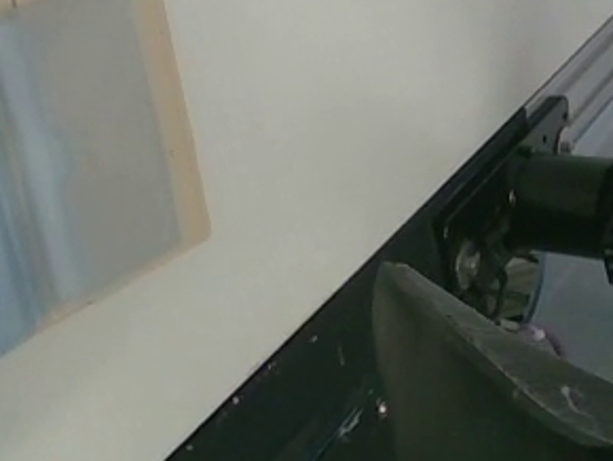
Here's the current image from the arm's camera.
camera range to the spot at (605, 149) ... 715 millimetres
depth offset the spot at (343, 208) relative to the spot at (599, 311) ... -353 millimetres
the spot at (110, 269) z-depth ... 274 millimetres
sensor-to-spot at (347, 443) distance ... 423 millimetres
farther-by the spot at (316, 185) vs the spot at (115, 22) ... 112 millimetres
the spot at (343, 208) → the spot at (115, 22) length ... 166 millimetres
